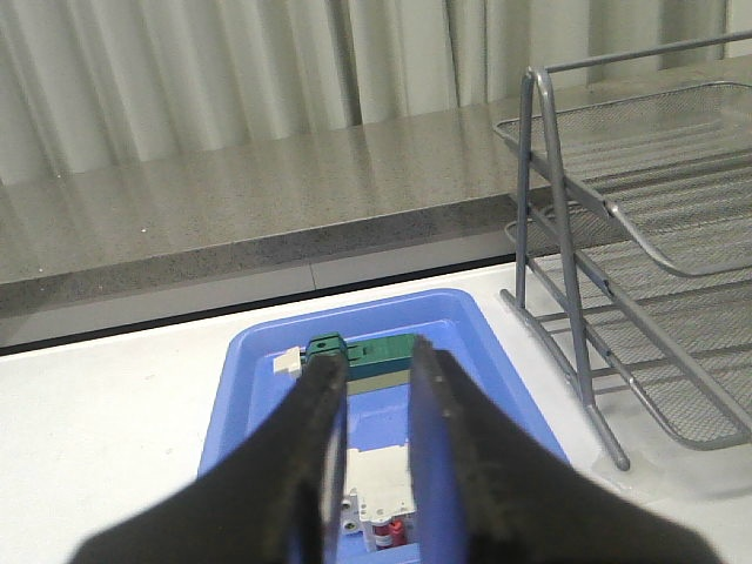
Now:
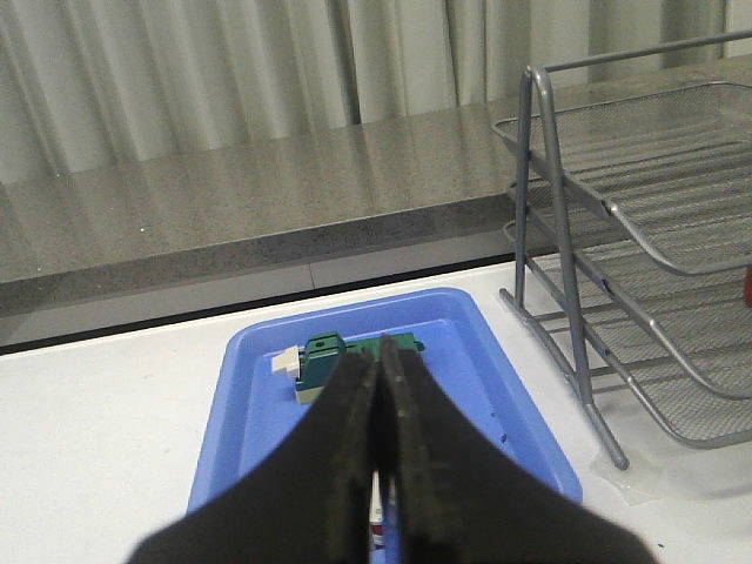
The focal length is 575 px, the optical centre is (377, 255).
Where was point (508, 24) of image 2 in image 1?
[508, 24]
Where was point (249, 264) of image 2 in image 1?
[250, 265]
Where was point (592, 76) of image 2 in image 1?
[592, 77]
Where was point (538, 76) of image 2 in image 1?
[539, 77]
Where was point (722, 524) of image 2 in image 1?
[723, 525]
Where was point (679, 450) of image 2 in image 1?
[681, 451]
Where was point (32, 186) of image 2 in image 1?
[33, 186]
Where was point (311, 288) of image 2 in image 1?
[313, 289]
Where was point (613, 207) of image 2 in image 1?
[614, 208]
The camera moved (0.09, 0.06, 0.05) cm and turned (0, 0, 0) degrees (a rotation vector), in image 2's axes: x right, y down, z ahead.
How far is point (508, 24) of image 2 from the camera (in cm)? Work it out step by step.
In image 1: (508, 24)
Lens distortion: small
Corrected for the turn = (508, 24) rotated by (0, 0, 0) degrees = (508, 24)
Disparity in x = 508 - 508 = 0 px, too small to triangulate
Depth ≈ 121.2 cm
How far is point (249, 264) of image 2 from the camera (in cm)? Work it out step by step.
In image 1: (250, 265)
Lens distortion: small
Corrected for the turn = (250, 265) rotated by (0, 0, 0) degrees = (250, 265)
Disparity in x = 250 - 249 = 1 px, too small to triangulate
Depth ≈ 70.9 cm
